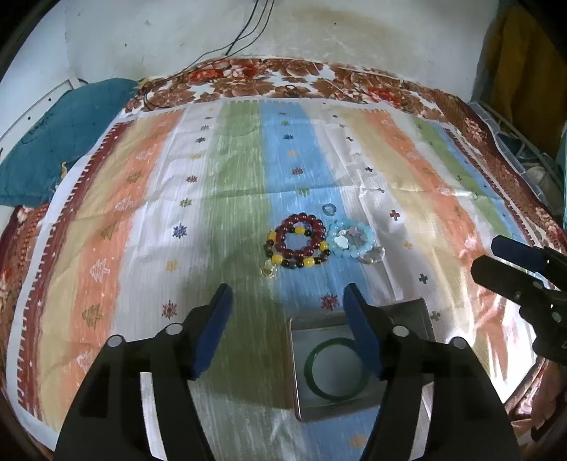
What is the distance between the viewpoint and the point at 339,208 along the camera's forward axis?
329 millimetres

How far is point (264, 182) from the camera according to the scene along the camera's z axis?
0.353 metres

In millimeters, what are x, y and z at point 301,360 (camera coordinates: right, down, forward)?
(15, 132, 200)

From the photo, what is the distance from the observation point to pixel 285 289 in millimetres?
250

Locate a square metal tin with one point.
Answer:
[296,372]

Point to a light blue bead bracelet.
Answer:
(350,241)

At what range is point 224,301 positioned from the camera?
103 mm

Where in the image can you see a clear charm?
(266, 271)

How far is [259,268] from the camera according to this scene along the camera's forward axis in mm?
264

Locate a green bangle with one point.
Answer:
[333,369]

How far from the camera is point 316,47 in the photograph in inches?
25.17

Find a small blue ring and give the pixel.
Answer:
[328, 209]

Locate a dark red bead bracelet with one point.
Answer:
(299, 236)

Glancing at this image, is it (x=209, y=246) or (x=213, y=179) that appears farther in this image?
(x=213, y=179)

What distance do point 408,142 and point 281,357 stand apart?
601mm

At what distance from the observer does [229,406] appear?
0.159 m

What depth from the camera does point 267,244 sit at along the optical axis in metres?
0.287

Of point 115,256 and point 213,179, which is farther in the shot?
point 213,179

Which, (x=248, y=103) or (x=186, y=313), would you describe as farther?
(x=248, y=103)

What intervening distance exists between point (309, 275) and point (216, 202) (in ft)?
0.585

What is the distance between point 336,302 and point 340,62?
0.946m

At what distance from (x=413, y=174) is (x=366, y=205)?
0.184m

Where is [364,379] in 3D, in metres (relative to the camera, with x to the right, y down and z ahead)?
(0.085, 0.160, 0.190)
